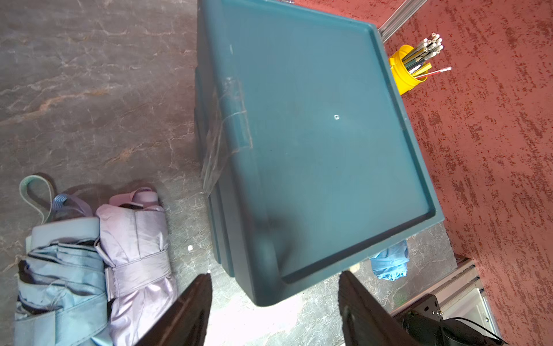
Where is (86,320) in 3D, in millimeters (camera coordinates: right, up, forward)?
(-176, -131, 182)

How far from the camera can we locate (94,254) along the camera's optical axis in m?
0.206

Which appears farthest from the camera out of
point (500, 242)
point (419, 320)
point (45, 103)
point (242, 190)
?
point (500, 242)

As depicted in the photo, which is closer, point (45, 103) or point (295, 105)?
point (295, 105)

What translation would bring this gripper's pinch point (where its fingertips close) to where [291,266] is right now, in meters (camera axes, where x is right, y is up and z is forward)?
(0.010, -0.003, 0.021)

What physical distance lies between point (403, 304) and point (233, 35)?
0.555 metres

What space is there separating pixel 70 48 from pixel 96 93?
77 millimetres

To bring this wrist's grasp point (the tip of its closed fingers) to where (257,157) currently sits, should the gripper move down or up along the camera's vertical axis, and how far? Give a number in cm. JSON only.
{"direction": "up", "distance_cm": 5.9}

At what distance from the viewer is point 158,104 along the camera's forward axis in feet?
1.062

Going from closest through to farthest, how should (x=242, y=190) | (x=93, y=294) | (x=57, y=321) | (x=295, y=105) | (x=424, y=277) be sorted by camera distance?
(x=242, y=190) < (x=295, y=105) < (x=57, y=321) < (x=93, y=294) < (x=424, y=277)

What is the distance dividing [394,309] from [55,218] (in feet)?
1.956

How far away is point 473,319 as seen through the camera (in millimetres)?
493

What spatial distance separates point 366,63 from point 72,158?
0.385 m

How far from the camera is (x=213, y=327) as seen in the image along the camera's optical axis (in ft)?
0.916

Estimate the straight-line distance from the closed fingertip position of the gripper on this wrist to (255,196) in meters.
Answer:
0.044

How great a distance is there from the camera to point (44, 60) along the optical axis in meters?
0.278

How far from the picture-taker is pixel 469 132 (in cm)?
52.9

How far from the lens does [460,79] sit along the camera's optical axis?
1.752ft

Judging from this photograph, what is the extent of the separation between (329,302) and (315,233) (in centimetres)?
30.4

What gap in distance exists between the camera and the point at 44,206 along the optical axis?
24.3cm

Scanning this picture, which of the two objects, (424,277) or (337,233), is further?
(424,277)

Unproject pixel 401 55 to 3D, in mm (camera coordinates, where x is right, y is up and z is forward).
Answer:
(290, 248, 442)

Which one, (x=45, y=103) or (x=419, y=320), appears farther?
(x=419, y=320)

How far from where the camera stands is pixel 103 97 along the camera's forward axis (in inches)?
11.65

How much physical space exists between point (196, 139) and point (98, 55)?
0.638 ft

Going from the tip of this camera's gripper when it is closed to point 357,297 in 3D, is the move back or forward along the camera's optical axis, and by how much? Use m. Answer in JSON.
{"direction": "back", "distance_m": 0.020}

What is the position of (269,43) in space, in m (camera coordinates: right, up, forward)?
(-0.004, 0.094, 0.152)
